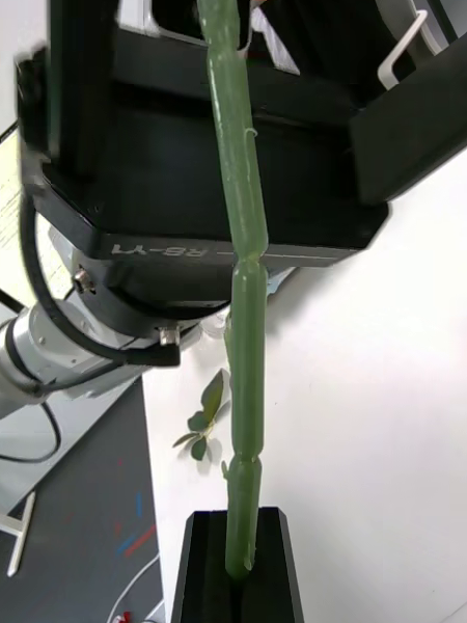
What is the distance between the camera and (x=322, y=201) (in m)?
0.133

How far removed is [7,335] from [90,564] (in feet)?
6.618

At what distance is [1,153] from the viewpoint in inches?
70.20

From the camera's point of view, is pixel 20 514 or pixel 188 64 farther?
pixel 20 514

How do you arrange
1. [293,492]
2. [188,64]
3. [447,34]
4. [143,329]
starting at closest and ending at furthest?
[188,64] < [143,329] < [293,492] < [447,34]

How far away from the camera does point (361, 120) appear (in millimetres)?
136

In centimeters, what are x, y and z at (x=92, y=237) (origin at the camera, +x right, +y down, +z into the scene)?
(-3.7, -2.0, 10.8)

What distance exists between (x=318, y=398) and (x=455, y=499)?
0.179 m

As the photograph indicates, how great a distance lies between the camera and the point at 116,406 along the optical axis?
2.783 m

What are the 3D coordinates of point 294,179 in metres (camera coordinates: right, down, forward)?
(0.019, -0.042, 0.129)

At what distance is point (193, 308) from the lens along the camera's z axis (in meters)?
0.177

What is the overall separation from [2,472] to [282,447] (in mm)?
3059

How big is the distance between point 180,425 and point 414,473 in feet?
1.255

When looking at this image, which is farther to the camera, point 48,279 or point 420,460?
point 48,279

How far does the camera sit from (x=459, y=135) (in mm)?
109

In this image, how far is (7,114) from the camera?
2028 mm

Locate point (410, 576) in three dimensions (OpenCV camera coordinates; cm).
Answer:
(12.6, 18.9, 28.5)

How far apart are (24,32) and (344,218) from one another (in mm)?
2424

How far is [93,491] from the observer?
229.1cm

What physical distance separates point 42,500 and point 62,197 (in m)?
3.184

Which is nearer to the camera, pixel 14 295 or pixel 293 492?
pixel 293 492

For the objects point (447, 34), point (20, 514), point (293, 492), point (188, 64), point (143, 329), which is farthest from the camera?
point (20, 514)

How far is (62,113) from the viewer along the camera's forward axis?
0.092 m
